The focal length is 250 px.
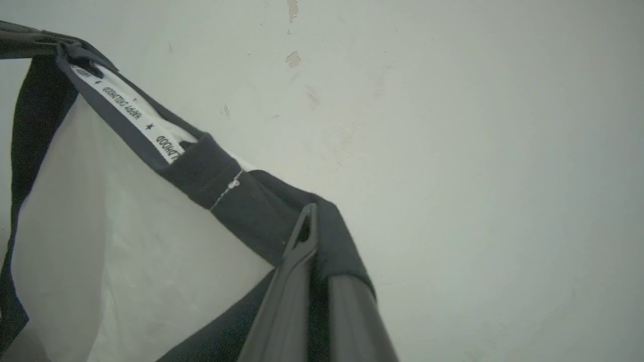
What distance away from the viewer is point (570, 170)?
26.5 centimetres

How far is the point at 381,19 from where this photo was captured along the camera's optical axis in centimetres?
30.9

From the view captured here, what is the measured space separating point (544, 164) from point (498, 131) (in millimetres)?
61

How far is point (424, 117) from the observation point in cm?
30.5

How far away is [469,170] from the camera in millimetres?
286

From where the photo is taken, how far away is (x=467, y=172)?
0.286 metres

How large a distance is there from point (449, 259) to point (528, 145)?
0.547 ft

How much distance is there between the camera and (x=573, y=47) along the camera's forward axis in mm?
262

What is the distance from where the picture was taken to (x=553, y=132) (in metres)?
0.270

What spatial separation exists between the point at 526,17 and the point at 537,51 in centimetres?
4.1

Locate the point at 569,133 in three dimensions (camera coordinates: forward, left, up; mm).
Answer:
(265, -279, 53)

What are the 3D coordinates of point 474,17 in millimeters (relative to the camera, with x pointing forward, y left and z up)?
(284, -182, 193)

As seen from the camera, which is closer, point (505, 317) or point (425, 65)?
point (505, 317)

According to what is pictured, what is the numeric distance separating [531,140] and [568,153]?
0.040 meters

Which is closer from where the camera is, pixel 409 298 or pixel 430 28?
pixel 409 298

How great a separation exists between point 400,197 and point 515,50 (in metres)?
0.218

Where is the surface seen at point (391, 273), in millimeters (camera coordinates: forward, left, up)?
(246, -71, -93)

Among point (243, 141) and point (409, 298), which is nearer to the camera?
point (409, 298)

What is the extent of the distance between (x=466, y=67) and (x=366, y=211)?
211mm

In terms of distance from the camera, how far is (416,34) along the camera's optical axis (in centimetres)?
29.7

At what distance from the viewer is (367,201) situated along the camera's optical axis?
0.274m
